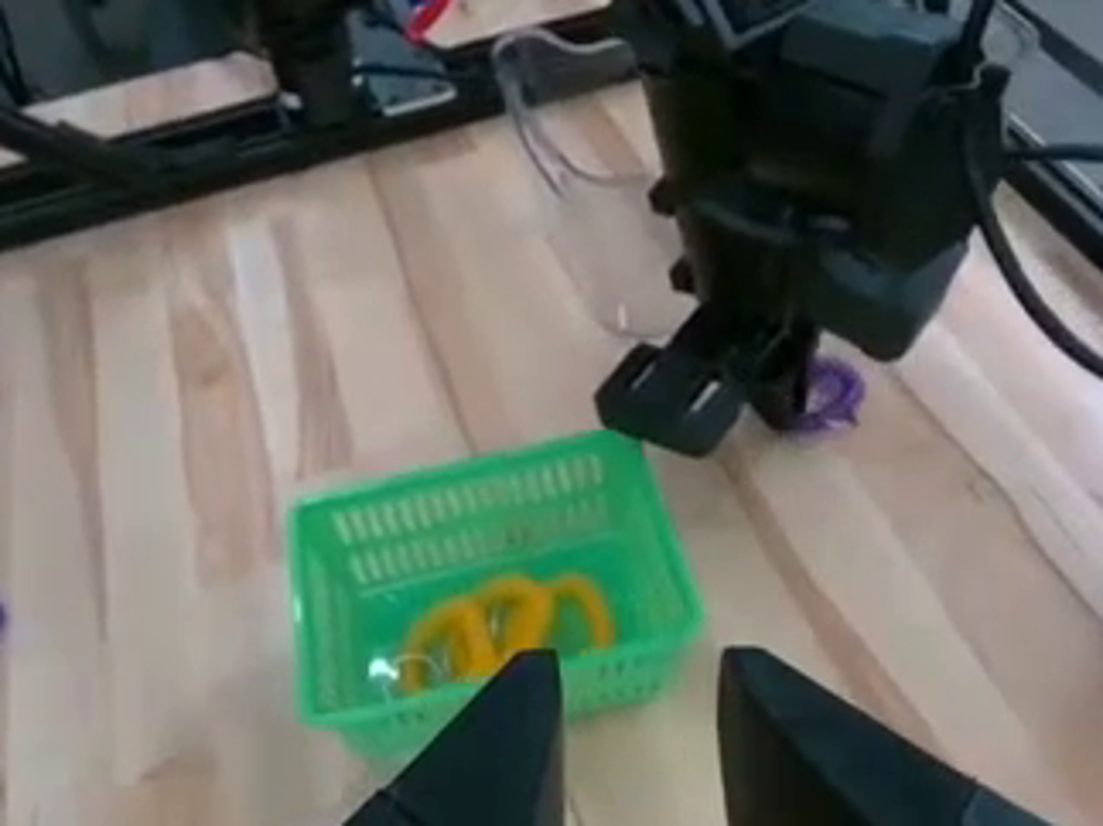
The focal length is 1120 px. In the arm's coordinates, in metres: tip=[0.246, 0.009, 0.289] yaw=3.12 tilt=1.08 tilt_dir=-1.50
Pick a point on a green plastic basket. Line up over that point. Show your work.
Green plastic basket: at (548, 510)
Going straight down, the gripper lands: below the image
Offset right in the image ≈ -0.060 m
Offset up in the image ≈ 0.271 m
Image right, in the arm's axes = (cos(yaw), sin(yaw)) = (cos(3.12), sin(3.12)) = (-1.000, 0.022)
Image up, in the arm's axes = (-sin(yaw), cos(yaw)) = (-0.022, -1.000)
Move = offset right × image right + offset up × image up = -0.060 × (-1.000, 0.022) + 0.271 × (-0.022, -1.000) = (0.054, -0.272) m
Target = tip + move = (0.246, 0.009) + (0.054, -0.272) = (0.300, -0.263) m
Distance to move = √(0.054² + (-0.272)²) = 0.277 m
Already lined up (within 0.02 m)? 0.277 ≥ 0.02, so no
